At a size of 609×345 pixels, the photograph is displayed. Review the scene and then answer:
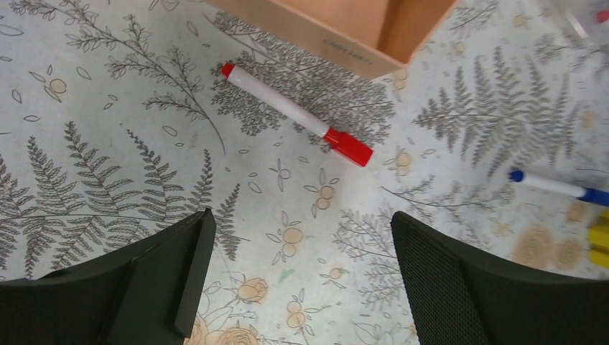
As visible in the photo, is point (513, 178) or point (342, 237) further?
point (513, 178)

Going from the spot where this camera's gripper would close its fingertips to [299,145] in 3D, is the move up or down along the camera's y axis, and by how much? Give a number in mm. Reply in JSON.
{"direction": "up", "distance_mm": 38}

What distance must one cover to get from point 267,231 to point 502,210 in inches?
7.52

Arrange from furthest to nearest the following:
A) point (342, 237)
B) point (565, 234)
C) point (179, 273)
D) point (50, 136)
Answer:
point (565, 234) > point (342, 237) > point (50, 136) > point (179, 273)

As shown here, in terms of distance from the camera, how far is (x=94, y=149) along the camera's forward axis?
0.556ft

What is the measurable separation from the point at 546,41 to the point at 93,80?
317mm

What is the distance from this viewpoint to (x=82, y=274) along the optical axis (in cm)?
7.0

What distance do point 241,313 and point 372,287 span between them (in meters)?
0.095

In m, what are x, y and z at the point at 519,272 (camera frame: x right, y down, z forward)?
(0.051, 0.023, 0.073)

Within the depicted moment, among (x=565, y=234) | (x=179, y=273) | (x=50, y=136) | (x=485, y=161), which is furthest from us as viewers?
(x=565, y=234)

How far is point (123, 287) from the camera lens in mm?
75

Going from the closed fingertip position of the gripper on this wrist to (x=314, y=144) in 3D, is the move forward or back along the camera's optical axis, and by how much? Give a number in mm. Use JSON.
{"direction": "forward", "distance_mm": 52}

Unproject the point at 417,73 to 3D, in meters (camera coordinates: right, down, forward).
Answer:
(0.078, -0.071, 0.214)

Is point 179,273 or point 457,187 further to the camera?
point 457,187

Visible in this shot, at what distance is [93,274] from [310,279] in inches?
6.27

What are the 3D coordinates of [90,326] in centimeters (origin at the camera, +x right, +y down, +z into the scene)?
(-4.5, 3.2, 6.4)

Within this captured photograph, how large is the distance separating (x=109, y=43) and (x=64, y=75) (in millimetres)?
29

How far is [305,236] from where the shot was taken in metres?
0.208

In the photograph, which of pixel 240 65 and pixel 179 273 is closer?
pixel 179 273

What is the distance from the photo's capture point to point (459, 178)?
0.234 m

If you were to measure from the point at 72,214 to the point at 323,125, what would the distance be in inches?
5.99

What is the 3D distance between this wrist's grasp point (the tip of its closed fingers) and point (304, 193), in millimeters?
55

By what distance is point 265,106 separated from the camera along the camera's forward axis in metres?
0.191

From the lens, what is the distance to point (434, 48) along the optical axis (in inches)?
8.48

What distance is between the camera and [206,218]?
0.446 feet

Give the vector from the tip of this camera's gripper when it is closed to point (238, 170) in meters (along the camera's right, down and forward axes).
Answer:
(-0.039, -0.022, 0.042)

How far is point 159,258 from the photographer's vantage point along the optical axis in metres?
0.093
